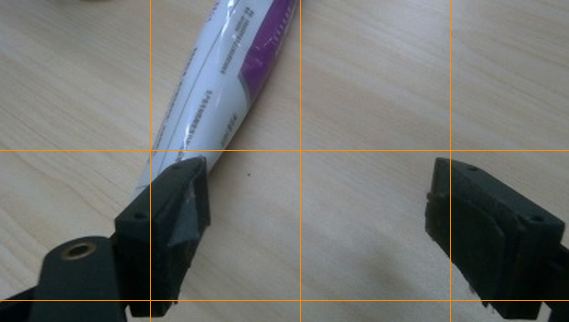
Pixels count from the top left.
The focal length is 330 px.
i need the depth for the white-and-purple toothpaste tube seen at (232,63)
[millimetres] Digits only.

139

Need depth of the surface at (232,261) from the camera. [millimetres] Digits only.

128

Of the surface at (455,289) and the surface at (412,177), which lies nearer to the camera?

surface at (455,289)

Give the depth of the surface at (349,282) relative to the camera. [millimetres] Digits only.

125

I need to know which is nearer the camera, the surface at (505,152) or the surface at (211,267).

surface at (211,267)

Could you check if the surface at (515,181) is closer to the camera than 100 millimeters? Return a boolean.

false

